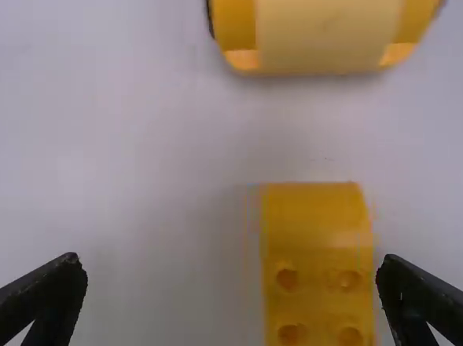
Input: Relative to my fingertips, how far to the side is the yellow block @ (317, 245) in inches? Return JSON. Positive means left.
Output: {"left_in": -1.0}
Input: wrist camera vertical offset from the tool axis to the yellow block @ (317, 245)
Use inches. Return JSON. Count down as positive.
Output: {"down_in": -0.5}
